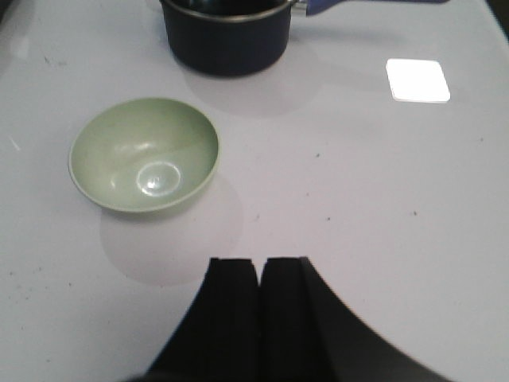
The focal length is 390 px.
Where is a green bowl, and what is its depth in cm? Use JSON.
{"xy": [144, 157], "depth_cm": 42.7}
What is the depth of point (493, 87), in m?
0.507
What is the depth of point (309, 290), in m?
0.097
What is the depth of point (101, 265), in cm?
35.5
